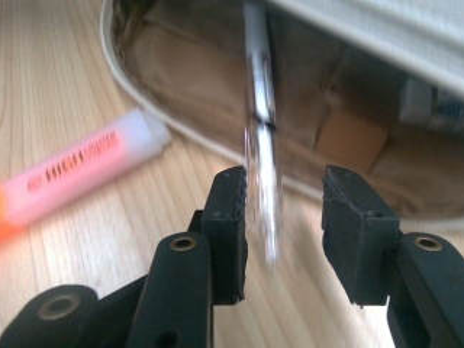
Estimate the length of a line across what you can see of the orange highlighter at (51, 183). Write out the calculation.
True size ~ 2.2 cm
Edge pixels: (41, 164), (63, 205)
Size in the image = sqrt((63 - 41)**2 + (205 - 164)**2) = 47 px
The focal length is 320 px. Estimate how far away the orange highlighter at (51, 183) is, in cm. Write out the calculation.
Distance from the camera = focal length * true size / size in the image = 320 * 2.2 / 47 = 15.0 cm
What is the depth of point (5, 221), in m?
0.14
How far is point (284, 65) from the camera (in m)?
0.16
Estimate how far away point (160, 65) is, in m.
0.17
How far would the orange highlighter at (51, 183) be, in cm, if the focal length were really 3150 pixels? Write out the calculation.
Distance from the camera = focal length * true size / size in the image = 3150 * 2.2 / 47 = 147.4 cm
